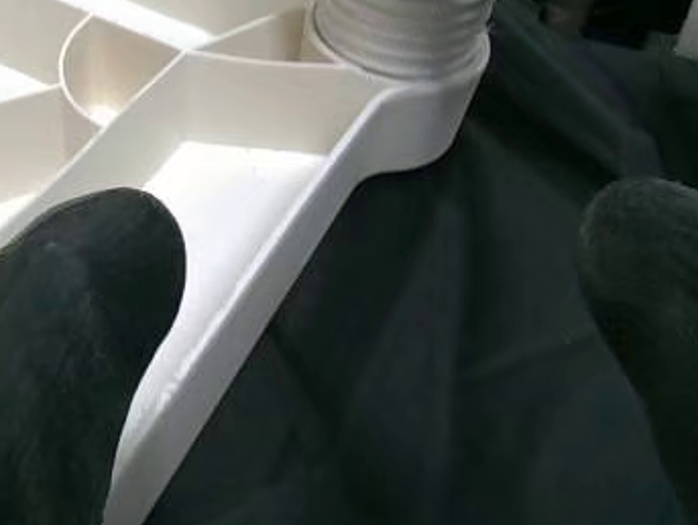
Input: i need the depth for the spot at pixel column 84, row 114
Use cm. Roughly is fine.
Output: 21
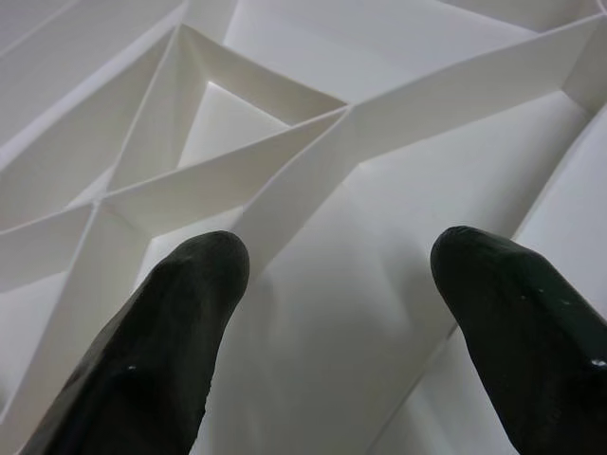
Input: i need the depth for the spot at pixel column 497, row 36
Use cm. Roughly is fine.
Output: 17
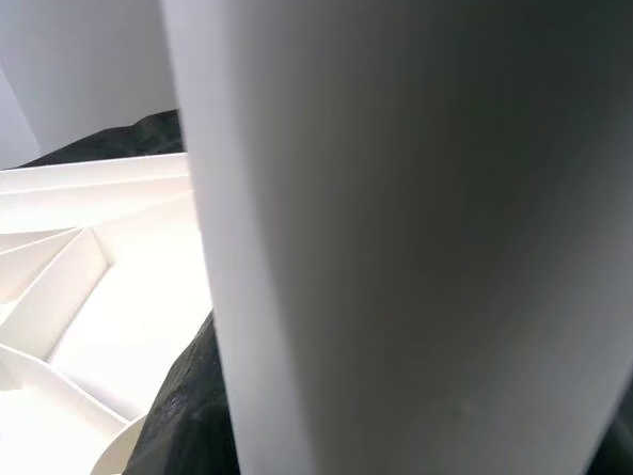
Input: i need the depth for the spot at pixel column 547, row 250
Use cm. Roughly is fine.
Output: 5
